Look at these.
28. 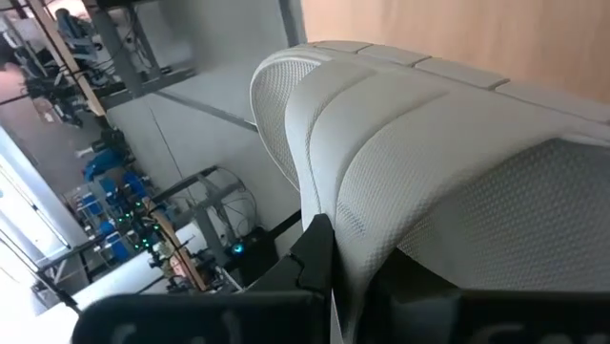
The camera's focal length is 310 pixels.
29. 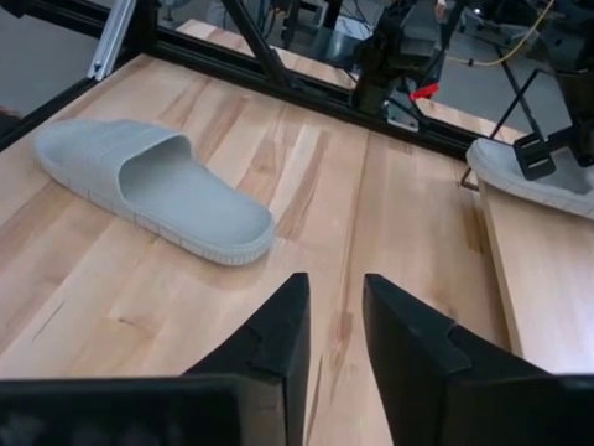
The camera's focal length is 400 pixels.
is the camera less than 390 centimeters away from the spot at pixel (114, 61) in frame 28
Yes.
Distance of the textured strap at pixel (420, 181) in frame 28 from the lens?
The textured strap at pixel (420, 181) in frame 28 sits about 6.8 centimeters away.
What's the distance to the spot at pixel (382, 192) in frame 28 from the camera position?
I'd say 7.3 centimeters.
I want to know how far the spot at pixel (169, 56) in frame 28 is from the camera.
The camera is 291.0 centimeters from the spot at pixel (169, 56) in frame 28.
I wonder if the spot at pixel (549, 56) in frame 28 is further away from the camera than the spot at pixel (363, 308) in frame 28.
Yes.
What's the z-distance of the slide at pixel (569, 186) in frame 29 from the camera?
I'd say 46.1 centimeters.
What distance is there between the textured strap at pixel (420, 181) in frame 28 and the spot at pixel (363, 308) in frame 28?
Looks like 3.3 centimeters.
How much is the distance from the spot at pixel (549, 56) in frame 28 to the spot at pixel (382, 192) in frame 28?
It comes to 12.8 centimeters.
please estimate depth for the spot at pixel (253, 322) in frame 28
That's 3.5 centimeters.
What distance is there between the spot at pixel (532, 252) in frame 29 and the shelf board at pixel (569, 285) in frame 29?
I get 4.8 centimeters.
